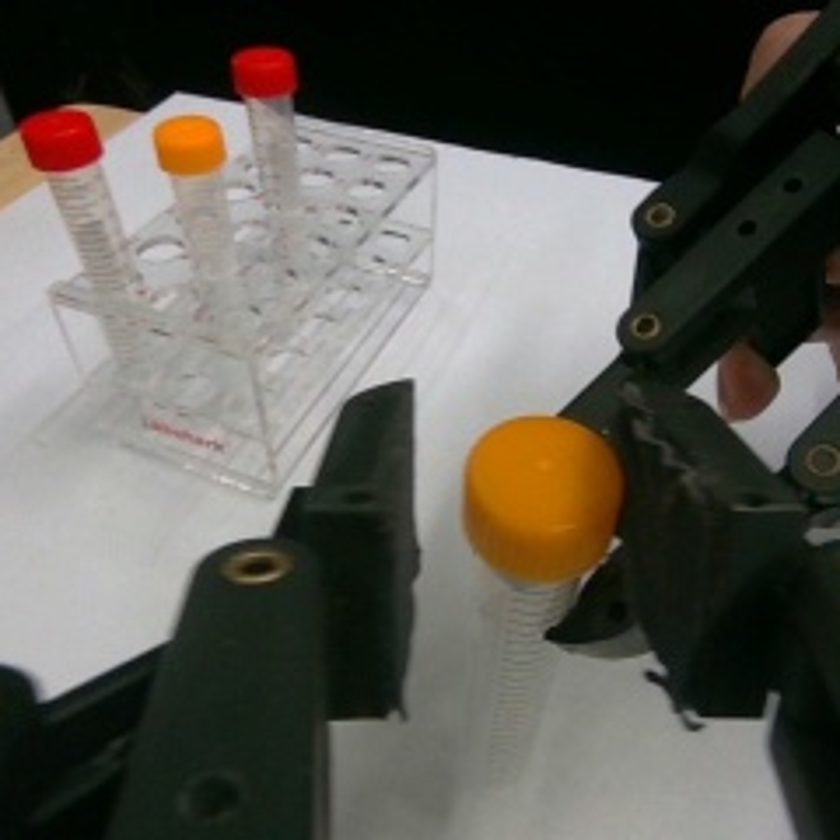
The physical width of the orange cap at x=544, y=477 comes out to 2.0 cm.
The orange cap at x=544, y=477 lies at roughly 9.9 cm from the camera.
